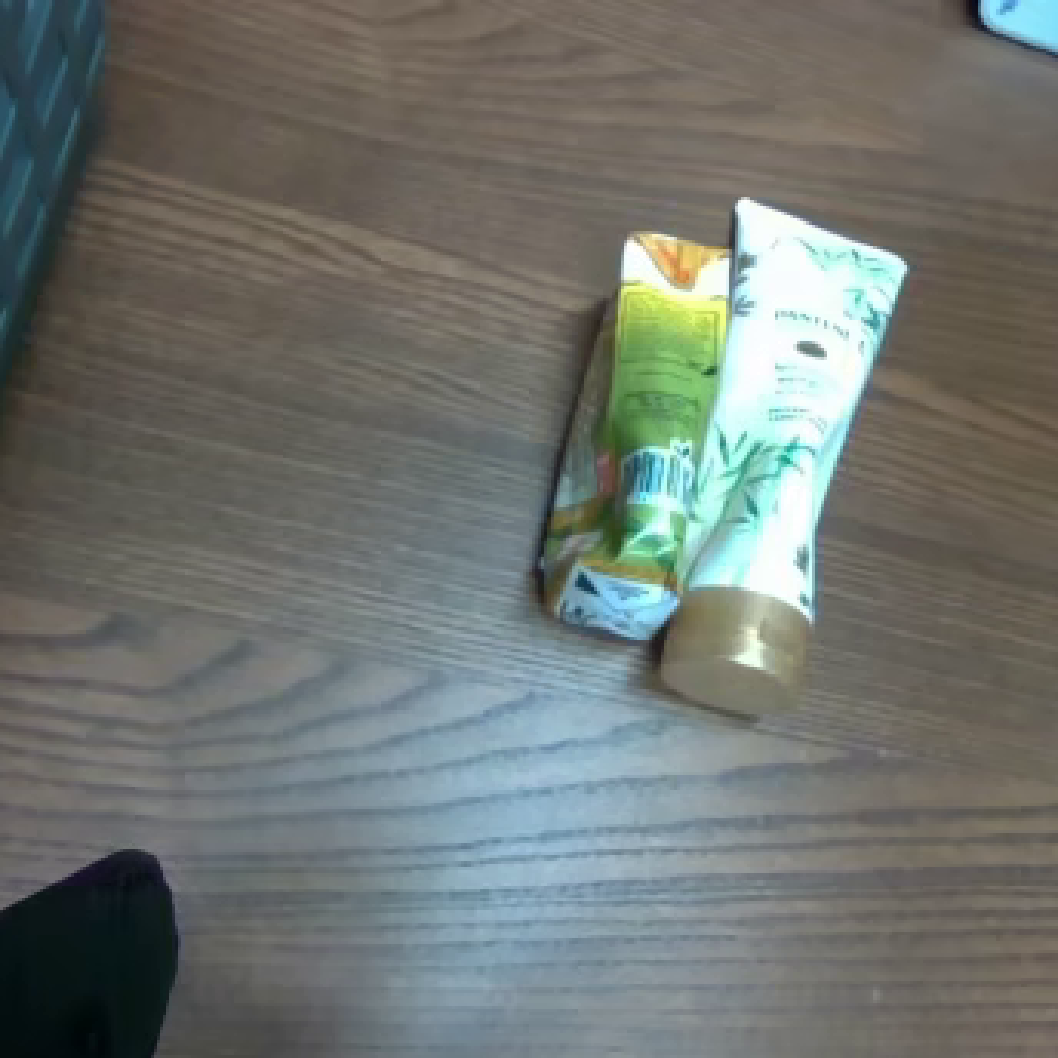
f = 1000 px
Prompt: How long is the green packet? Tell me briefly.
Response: Approximately 0.140m.

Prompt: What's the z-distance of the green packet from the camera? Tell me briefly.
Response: Roughly 0.311m from the viewpoint.

